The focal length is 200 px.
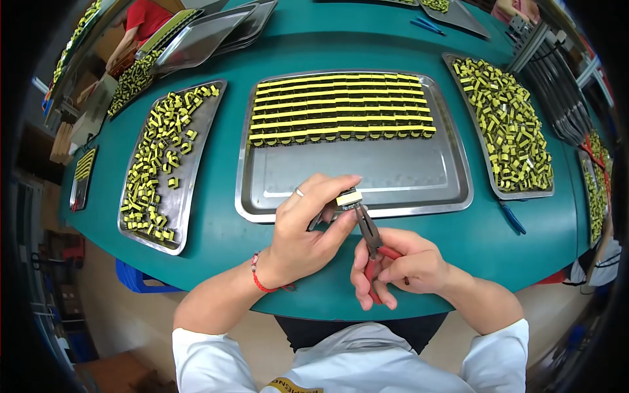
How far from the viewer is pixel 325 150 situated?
327 mm

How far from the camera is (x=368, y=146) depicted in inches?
12.69

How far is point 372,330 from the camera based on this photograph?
38.9 centimetres

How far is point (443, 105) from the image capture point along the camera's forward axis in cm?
31.7

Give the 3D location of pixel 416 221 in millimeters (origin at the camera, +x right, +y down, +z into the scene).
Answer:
(143, 39, 271)

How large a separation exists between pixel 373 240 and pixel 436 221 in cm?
14.8

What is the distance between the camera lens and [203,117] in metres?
0.38

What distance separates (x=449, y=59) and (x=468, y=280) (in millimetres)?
506

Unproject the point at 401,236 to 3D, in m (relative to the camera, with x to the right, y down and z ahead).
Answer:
(0.087, 0.044, 0.198)

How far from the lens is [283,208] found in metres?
0.20

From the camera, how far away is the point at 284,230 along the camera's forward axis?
0.596 feet

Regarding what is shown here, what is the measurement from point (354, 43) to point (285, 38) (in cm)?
19.0

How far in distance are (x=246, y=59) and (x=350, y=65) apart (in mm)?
276

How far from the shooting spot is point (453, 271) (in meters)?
0.20

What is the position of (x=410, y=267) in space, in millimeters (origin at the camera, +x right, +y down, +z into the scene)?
(91, 72, 177)

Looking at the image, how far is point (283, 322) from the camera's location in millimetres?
463
